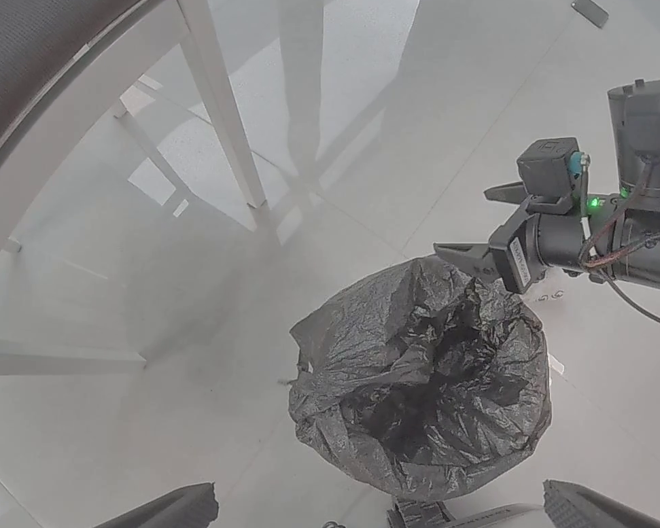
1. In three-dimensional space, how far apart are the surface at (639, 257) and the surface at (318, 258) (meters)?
~0.459 m.
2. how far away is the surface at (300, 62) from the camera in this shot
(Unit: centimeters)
~68.9 cm.
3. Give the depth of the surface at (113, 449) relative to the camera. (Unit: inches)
~18.9 in.
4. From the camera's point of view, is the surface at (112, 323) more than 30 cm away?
Yes.
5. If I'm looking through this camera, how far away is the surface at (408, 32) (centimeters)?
~72.9 cm.
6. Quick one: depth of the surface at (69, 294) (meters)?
~0.547 m.
